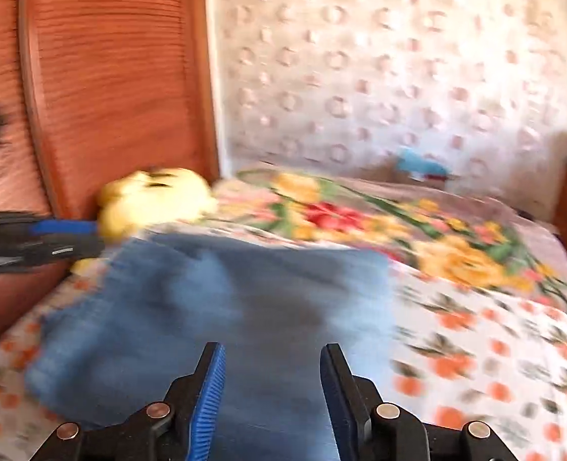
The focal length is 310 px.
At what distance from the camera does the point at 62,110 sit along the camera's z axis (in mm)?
645

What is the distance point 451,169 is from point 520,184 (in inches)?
19.27

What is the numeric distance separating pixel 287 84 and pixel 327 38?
41.4 centimetres

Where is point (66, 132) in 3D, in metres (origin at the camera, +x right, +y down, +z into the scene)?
(-0.578, -0.287, 0.675)

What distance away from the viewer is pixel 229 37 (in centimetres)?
184.2

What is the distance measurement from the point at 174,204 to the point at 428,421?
80.9 centimetres

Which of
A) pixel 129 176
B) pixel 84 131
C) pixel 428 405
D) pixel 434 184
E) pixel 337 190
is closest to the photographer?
pixel 428 405

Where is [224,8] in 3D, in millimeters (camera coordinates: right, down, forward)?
(-382, -1544, 1736)

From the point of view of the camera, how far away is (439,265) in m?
0.85

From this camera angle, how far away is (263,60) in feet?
6.14

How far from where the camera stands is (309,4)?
1.57m

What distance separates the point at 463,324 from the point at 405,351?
0.299 feet

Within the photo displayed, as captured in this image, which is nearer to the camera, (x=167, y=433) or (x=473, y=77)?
(x=167, y=433)

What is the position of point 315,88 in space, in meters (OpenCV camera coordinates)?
(0.206, -0.913, 1.861)

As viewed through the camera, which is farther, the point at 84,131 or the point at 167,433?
the point at 84,131

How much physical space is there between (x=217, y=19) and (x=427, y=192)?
69.29 inches

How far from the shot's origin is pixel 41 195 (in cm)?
64.7

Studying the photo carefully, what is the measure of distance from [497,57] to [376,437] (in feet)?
6.77

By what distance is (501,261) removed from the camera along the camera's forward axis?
0.86 metres

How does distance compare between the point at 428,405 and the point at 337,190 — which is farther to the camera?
the point at 337,190

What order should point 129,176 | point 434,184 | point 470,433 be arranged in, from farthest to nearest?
point 434,184 → point 129,176 → point 470,433

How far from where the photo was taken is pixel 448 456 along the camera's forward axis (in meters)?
0.06

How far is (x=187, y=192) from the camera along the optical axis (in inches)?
36.58
